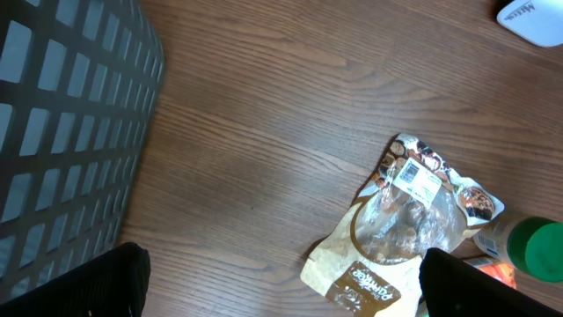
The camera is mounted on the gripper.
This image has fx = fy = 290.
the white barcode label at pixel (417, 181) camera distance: 346 millimeters.
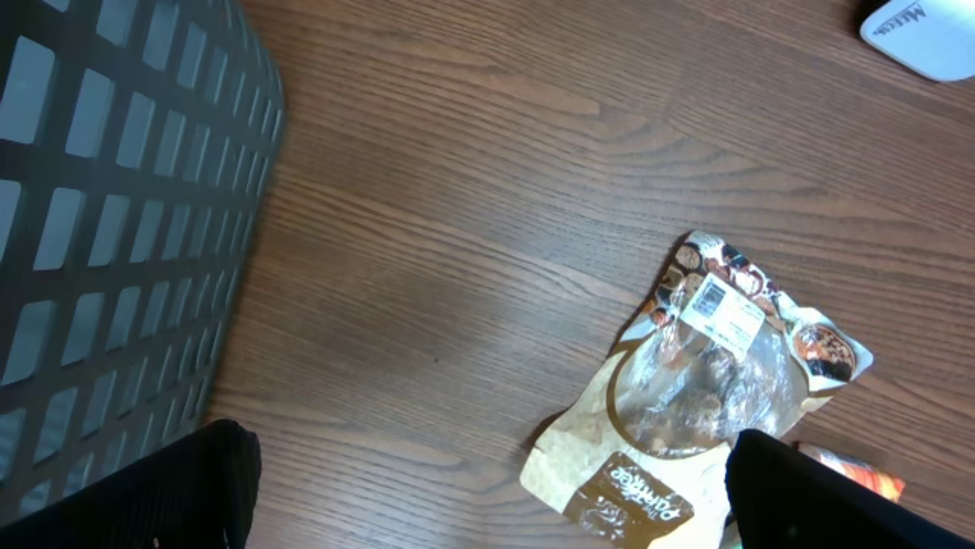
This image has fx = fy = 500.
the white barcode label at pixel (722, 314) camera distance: 346 millimeters.
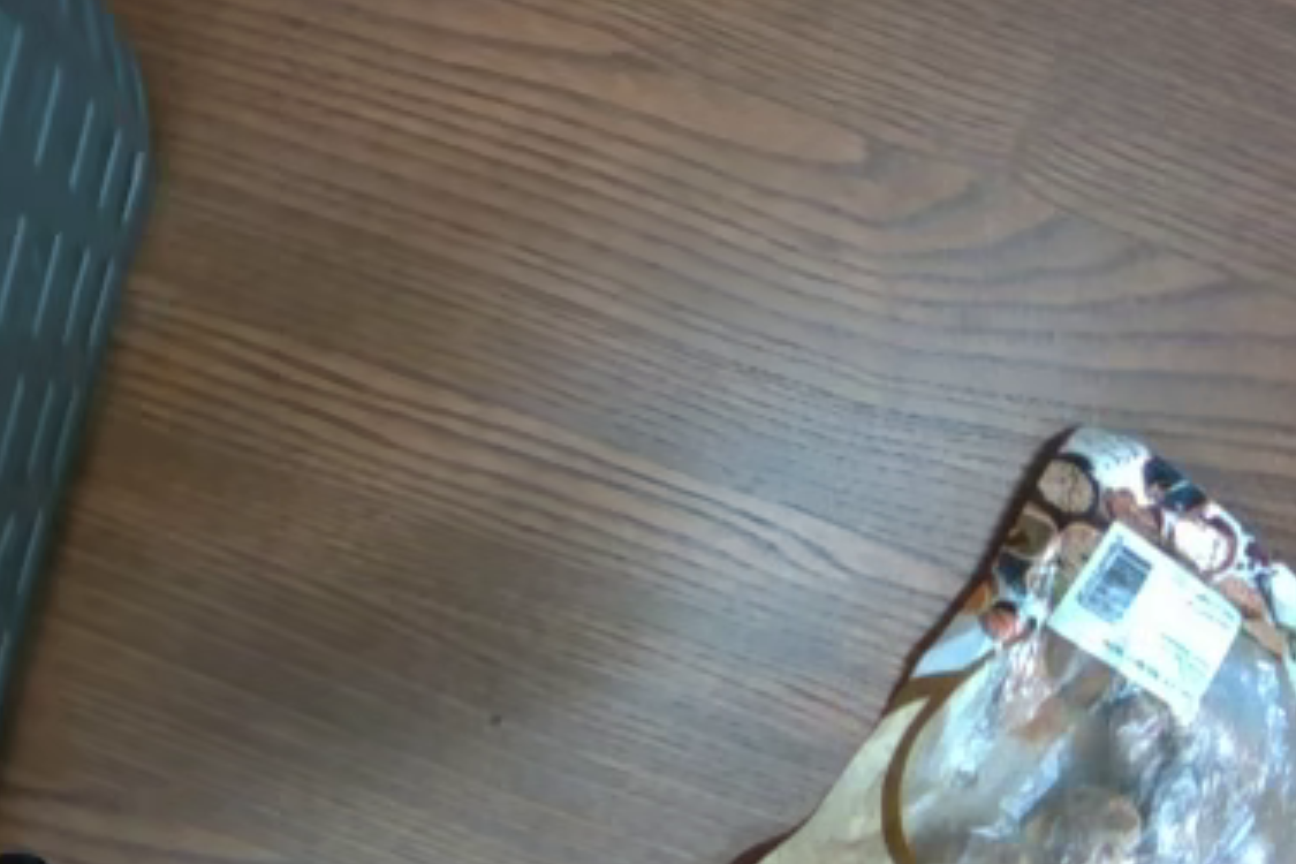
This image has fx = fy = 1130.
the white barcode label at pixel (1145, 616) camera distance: 346 millimeters.
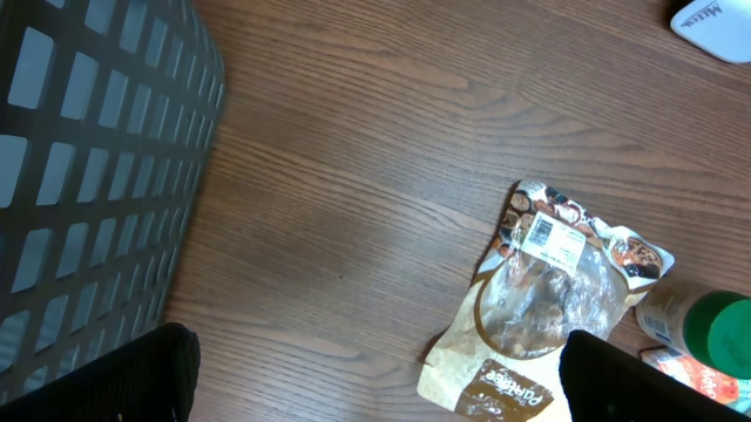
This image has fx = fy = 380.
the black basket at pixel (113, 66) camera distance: 174 millimeters.
